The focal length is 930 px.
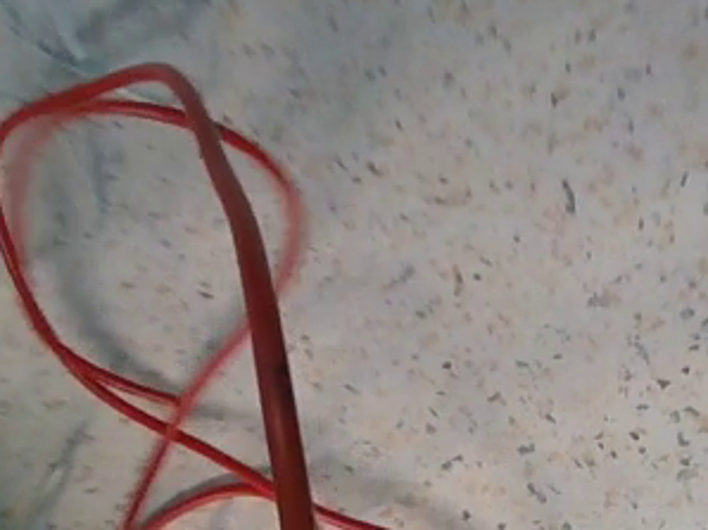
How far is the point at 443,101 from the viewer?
230 millimetres

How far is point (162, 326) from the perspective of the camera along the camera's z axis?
23.7cm

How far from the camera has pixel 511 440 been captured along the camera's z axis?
0.221 meters

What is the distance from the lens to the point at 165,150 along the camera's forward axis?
9.49 inches

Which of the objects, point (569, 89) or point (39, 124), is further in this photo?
point (39, 124)

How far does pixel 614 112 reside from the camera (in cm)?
22.3

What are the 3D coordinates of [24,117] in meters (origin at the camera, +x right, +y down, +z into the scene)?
(-0.089, -0.040, 0.249)

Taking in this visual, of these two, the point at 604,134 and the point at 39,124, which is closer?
the point at 604,134

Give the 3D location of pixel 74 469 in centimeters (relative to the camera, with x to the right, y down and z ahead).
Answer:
(-7.3, 5.4, 23.9)

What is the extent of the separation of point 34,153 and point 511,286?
131 mm

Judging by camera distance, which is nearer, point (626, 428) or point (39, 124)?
point (626, 428)

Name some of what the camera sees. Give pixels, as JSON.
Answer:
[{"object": "red cable", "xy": [264, 341]}]

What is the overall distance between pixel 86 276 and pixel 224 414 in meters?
0.052

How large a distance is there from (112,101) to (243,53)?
0.122 ft

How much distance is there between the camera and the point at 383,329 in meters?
0.228

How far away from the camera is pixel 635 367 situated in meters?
0.217

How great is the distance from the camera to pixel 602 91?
0.734 feet

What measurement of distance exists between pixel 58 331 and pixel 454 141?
0.114 metres
